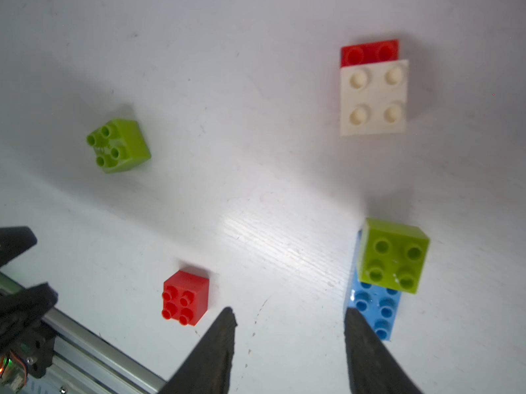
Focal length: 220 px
Give a pixel on a longer blue brick, and its distance along the optical axis in meters. Write "unknown" for anything that's not in the picture.
(376, 306), 0.150 m
Find the white brick and give the pixel. Write "unknown" for anything that's not in the picture.
(372, 97)
Locate a red brick with one point. Write "unknown" for anything that's not in the picture.
(369, 53)
Point to a lime green brick, then give the depth in meters. Write "unknown" for anything that's not in the picture.
(392, 255), 0.123 m
